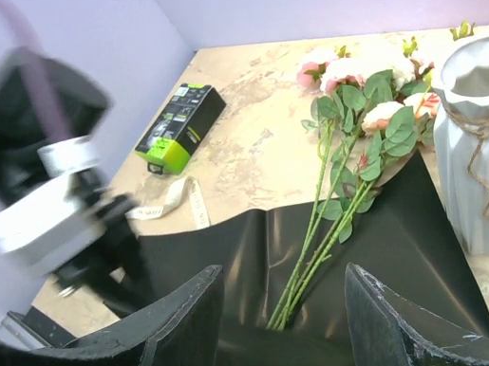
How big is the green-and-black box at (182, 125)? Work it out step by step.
Real span: about 20.3 cm
Opposite edges: (150, 171), (210, 86)
Apparent span = sqrt((210 - 150)^2 + (171 - 86)^2) = 104 px
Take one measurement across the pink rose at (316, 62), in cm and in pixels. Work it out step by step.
Real span: about 7.4 cm
Opposite edges: (299, 84), (327, 49)
Apparent span = sqrt((327 - 299)^2 + (84 - 49)^2) = 45 px
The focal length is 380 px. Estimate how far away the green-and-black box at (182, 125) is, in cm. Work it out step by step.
Distance from the camera = focal length * real span / apparent span = 380 * 20.3 / 104 = 74.2 cm
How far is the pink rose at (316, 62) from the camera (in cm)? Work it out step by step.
Distance from the camera = focal length * real span / apparent span = 380 * 7.4 / 45 = 62.5 cm
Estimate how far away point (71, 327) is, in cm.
65.4
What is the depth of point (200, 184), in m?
0.687
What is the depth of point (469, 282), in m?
0.394
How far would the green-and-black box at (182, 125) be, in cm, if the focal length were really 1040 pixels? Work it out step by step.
Distance from the camera = focal length * real span / apparent span = 1040 * 20.3 / 104 = 203.0 cm
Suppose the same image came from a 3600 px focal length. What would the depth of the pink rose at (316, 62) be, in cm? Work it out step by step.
Distance from the camera = focal length * real span / apparent span = 3600 * 7.4 / 45 = 592.0 cm
